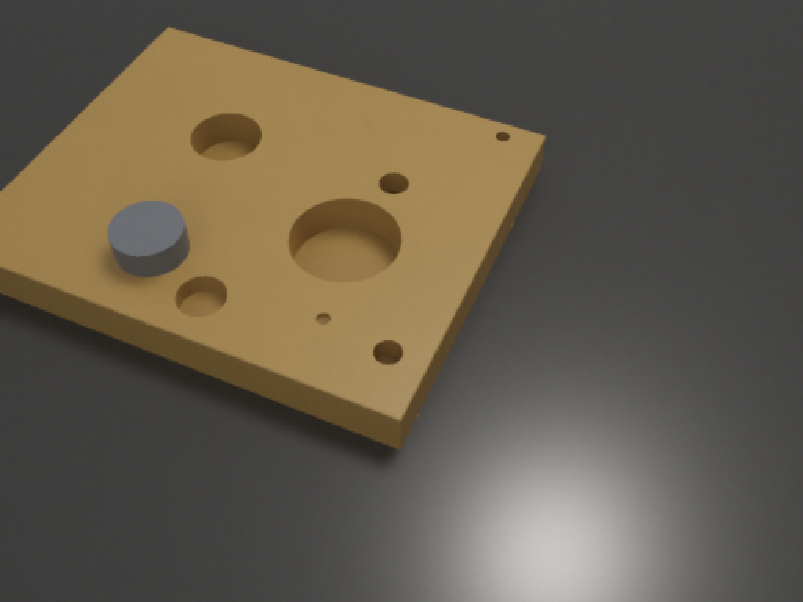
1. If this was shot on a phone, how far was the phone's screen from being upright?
51 deg
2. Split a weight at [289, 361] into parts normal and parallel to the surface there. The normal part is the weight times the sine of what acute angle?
90 deg
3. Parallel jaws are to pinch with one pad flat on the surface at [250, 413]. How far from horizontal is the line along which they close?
90 deg
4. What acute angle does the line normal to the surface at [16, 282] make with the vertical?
90 deg
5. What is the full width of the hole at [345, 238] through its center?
2in
